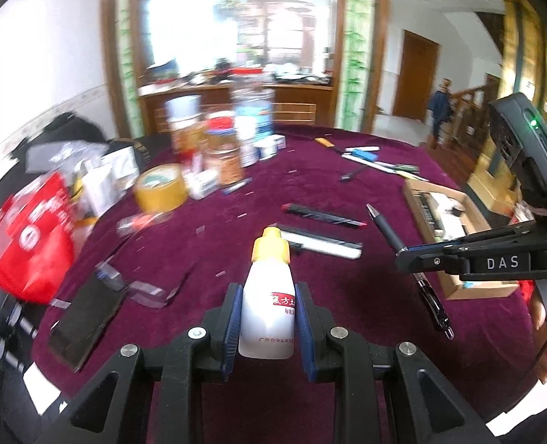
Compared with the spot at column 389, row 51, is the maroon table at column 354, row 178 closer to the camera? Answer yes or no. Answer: yes
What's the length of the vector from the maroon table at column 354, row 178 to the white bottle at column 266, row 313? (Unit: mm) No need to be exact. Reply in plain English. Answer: It's about 492 millimeters.
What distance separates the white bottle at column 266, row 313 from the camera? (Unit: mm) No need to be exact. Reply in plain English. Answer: It's roughly 99 millimeters from the lens.
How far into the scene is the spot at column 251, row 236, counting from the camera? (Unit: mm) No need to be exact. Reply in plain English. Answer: 364 millimeters from the camera.
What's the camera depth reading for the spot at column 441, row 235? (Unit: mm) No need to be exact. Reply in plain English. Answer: 368 millimeters or so.
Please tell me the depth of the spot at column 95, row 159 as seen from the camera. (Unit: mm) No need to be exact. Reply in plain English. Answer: Depth: 842 millimeters.
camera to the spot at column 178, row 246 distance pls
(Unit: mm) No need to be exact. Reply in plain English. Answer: Looks like 342 millimeters.
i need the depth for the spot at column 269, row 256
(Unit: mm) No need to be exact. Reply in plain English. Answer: Maybe 118 millimeters.
